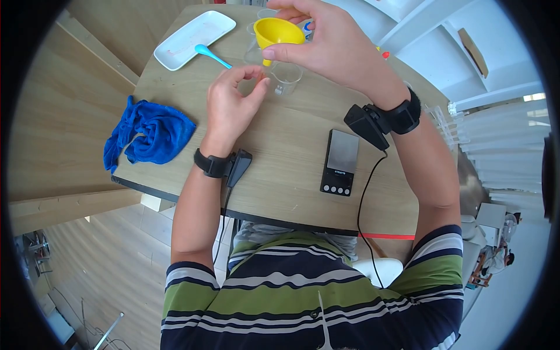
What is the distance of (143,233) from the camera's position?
0.97 metres

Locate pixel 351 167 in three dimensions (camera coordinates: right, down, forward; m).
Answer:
(0.154, -0.021, 0.373)

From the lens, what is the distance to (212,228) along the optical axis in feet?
1.04

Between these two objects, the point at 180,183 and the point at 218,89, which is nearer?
the point at 218,89

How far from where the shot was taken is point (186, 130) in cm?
32.9

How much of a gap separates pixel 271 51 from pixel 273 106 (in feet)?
0.69

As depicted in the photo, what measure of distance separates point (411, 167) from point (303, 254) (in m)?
0.27

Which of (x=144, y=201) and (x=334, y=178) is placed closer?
(x=334, y=178)

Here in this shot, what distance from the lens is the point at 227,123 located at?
248 millimetres

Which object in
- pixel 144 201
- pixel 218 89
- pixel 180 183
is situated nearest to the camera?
pixel 218 89

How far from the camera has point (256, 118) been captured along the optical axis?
0.36 m

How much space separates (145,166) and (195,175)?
173 mm

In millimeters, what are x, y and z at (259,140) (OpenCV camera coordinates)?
(-45, -76, 368)

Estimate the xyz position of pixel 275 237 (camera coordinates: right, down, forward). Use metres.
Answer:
(-0.015, 0.158, 0.455)

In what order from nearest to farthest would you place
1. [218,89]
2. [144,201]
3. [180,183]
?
[218,89]
[180,183]
[144,201]

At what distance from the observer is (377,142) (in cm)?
20.7

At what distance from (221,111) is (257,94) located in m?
0.06

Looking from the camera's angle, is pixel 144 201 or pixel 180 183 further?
pixel 144 201

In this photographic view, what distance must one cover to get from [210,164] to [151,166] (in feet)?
0.61

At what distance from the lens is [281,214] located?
373mm

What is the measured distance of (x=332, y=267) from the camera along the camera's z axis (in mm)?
317

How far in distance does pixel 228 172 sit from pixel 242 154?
0.04 m

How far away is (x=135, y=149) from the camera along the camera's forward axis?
28.4 cm
